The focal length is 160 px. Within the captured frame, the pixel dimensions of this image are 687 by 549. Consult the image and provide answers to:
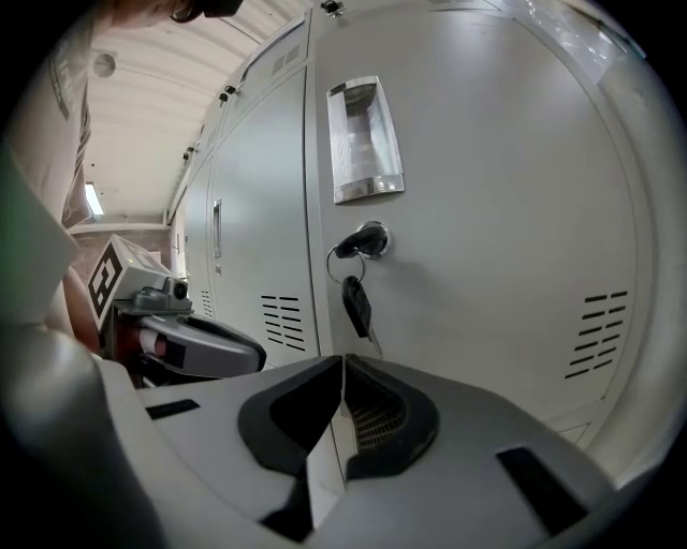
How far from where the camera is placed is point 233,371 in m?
0.101

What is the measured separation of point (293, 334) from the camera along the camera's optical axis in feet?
0.559

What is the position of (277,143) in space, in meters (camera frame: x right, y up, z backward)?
(-0.083, 0.163, -0.159)

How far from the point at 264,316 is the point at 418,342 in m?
0.180

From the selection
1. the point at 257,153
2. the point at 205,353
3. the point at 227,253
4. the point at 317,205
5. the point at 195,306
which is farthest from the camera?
the point at 195,306

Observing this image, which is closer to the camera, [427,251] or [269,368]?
[427,251]

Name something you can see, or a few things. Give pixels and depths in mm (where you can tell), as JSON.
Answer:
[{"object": "locker door", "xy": [472, 216], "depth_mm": 82}, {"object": "hanging key", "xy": [356, 303]}, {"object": "recessed chrome handle", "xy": [365, 141], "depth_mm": 107}]

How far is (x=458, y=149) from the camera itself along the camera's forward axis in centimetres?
8.0

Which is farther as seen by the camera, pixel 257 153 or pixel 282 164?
pixel 257 153

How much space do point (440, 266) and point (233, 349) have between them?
0.519 feet

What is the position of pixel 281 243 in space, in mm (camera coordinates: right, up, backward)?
(-67, 34, -165)

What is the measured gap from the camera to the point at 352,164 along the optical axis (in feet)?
0.381

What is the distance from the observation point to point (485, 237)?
8.0 cm

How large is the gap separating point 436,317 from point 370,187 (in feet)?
0.341

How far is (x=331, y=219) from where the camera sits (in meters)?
0.133

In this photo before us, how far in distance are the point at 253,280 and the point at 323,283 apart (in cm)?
11.6

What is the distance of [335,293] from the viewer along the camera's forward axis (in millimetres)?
139

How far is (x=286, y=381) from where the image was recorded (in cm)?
6.7
